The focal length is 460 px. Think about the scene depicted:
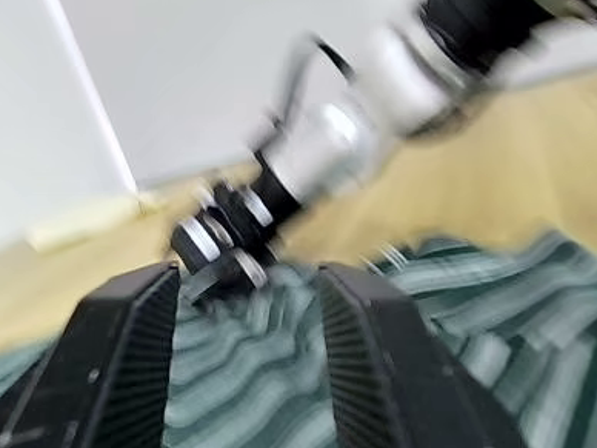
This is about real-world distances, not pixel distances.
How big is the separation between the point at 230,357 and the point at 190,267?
71mm

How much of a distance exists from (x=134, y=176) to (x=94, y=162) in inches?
3.28

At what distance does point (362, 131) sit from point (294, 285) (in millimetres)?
126

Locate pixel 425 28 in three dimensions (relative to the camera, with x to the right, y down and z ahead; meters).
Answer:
(0.064, -0.100, 0.248)

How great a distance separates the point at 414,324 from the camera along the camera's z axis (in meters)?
0.071

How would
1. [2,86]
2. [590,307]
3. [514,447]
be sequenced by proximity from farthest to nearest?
[2,86] → [590,307] → [514,447]

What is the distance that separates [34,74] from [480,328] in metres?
0.836

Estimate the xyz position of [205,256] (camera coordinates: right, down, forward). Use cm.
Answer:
(-6.4, 2.2, 31.3)

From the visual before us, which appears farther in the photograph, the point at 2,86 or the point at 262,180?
the point at 2,86

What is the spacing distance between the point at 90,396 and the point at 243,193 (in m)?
0.268

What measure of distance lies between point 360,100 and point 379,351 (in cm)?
22.6

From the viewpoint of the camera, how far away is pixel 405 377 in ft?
0.208

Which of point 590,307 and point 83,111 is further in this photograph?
point 83,111

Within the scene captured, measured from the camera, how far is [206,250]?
0.312m

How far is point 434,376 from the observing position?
6.4 cm

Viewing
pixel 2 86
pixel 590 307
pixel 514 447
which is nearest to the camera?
pixel 514 447

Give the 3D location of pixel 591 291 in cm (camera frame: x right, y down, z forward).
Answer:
(14.9, 3.5, 26.0)

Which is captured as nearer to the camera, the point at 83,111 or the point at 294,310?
the point at 294,310

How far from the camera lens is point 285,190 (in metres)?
0.305

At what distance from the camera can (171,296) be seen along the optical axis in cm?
8.9

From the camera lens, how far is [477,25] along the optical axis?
0.236 metres

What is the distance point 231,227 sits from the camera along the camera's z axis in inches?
12.53

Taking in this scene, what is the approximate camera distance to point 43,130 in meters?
0.792
